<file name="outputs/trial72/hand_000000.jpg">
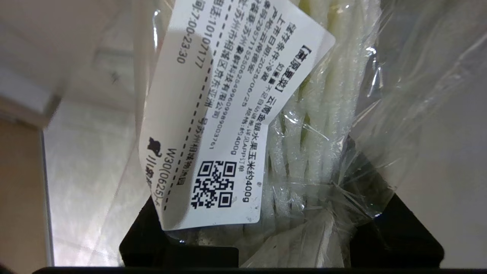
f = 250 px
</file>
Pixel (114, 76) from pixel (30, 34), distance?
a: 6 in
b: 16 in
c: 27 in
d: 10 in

d: 10 in

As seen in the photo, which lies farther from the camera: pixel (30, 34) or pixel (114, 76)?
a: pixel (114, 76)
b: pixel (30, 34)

a: pixel (114, 76)

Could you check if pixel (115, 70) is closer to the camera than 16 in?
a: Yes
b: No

b: No

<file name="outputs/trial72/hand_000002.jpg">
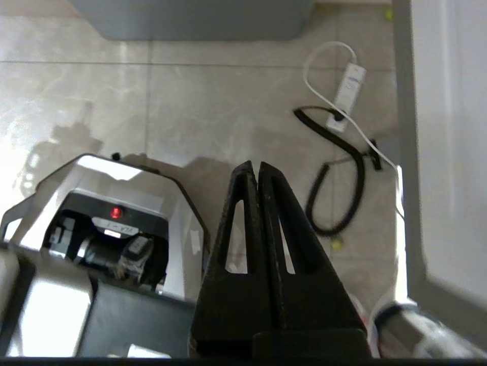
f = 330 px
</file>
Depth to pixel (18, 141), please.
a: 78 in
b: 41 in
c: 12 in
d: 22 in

b: 41 in

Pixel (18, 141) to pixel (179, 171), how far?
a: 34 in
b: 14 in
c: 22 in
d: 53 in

c: 22 in

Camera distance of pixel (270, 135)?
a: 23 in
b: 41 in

b: 41 in

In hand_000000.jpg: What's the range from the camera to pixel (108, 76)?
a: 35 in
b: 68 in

a: 35 in

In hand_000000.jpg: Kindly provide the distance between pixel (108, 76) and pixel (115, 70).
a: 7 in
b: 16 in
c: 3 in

c: 3 in

